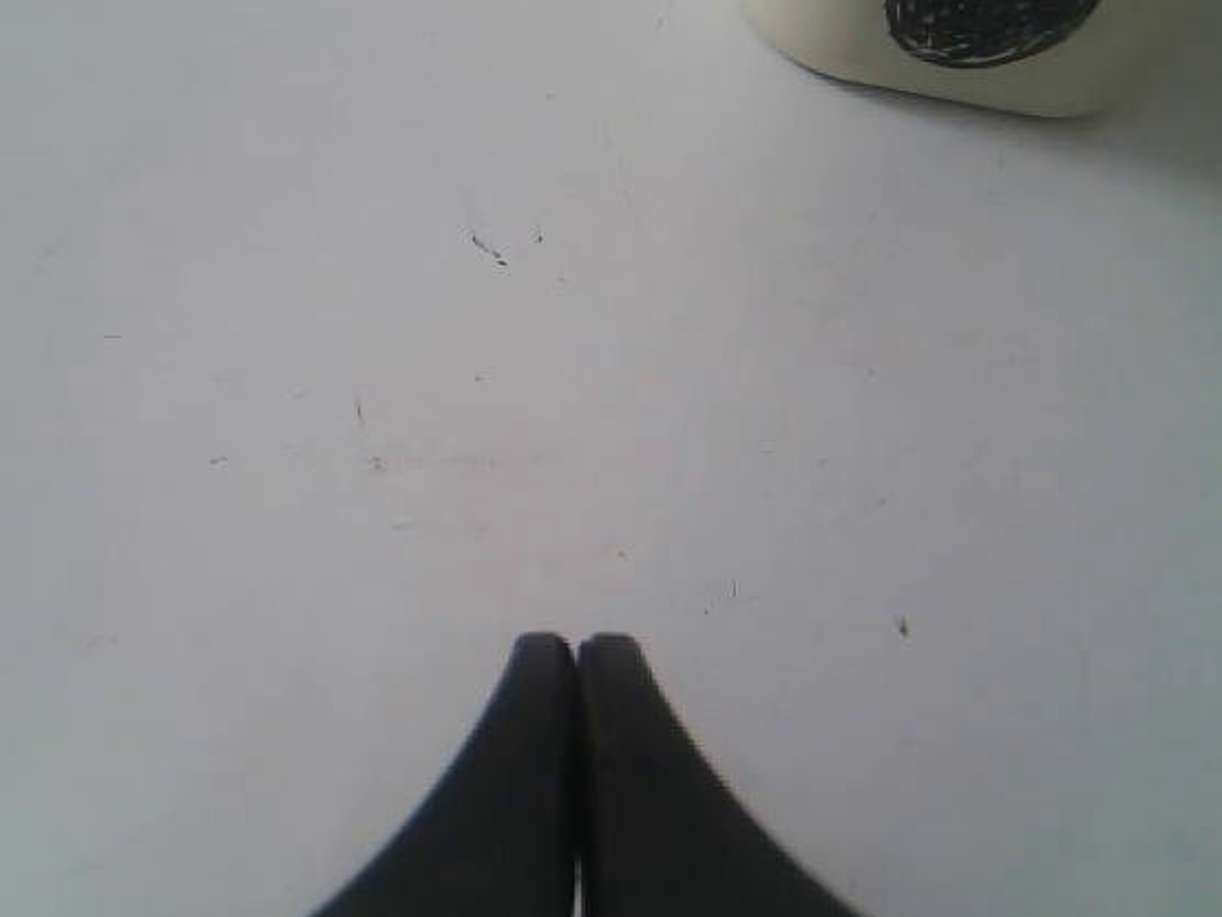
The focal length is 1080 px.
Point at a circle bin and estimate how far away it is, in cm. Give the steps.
Pixel: (962, 18)
Edge pixels: (759, 29), (1176, 29)
Apparent size = 1176 - 759 = 417 px
Actual size ≈ 16.0 cm
Depth = focal length × actual size / apparent size = 1080 × 16.0 / 417 = 41.4 cm
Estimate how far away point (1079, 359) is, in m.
0.365
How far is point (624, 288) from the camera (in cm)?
34.6
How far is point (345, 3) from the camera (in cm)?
41.4
